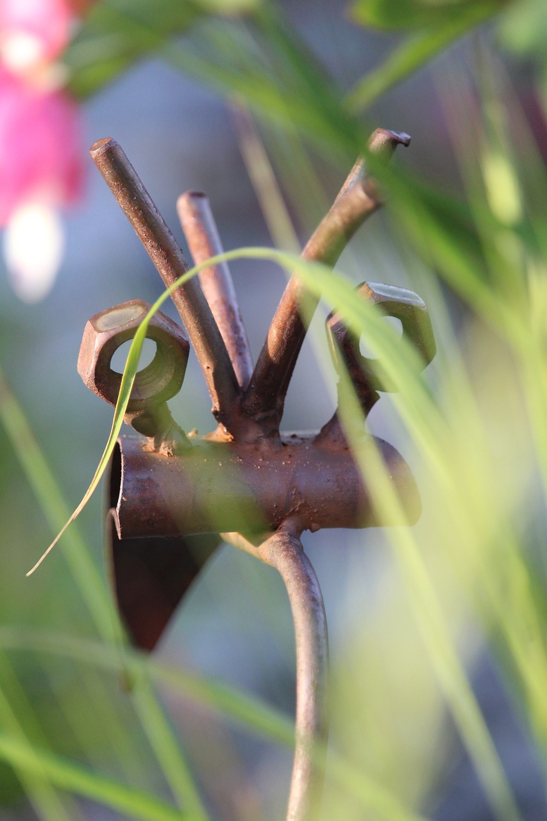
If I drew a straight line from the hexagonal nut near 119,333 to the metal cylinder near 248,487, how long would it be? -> Around 0.039 meters, point to point.
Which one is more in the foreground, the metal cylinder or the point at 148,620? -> The metal cylinder sits closer.
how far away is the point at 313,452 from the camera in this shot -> 0.224 meters, roughly.
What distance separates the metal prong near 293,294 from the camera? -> Its depth is about 0.206 meters.
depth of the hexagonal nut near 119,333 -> I'd estimate 0.200 meters.
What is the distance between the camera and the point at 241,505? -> The depth is 0.216 meters.
